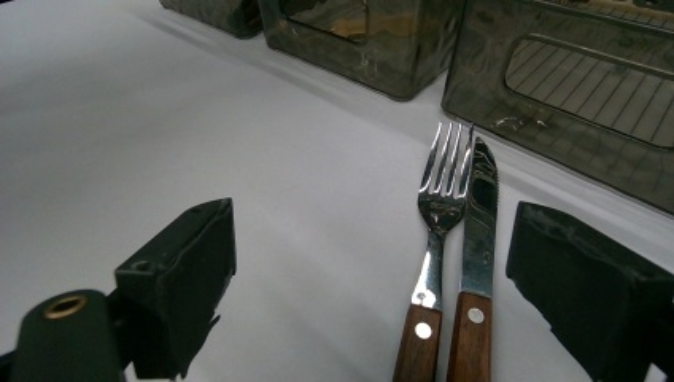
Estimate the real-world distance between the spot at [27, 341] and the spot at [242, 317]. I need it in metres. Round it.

That's roughly 0.10 m.

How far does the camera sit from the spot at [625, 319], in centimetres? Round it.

6 cm.

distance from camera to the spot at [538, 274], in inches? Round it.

3 in.

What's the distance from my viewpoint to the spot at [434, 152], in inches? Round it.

About 8 in from the camera.

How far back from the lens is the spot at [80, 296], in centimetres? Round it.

Depth: 6 cm.

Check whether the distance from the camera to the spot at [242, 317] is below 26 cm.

Yes

